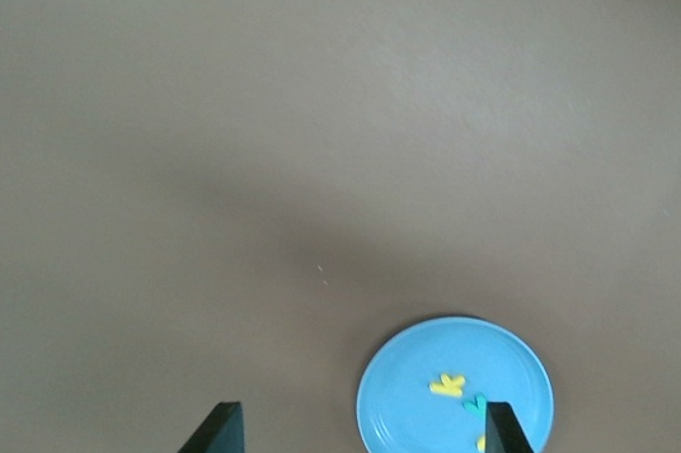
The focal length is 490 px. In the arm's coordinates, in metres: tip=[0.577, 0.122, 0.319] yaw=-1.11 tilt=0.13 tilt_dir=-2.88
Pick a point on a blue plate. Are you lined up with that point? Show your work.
Blue plate: pixel (404, 420)
Spot straight below the gripper: (392, 226)
Error right in the image: about 0.010 m
Error up in the image: about -0.203 m
Image right, in the arm's axes = (cos(yaw), sin(yaw)) = (cos(-1.11), sin(-1.11)) = (0.445, -0.896)
Image up, in the arm's axes = (-sin(yaw), cos(yaw)) = (0.896, 0.445)
Move = error right * image right + error up * image up = 0.010 * (0.445, -0.896) + (-0.203) * (0.896, 0.445) = (-0.177, -0.099) m
New position = tip + move = (0.577, 0.122) + (-0.177, -0.099) = (0.400, 0.023) m
Length of the move = sqrt((-0.177)^2 + (-0.099)^2) = 0.203 m
Lined up (within 0.02 m)? 0.203 >= 0.02, so no
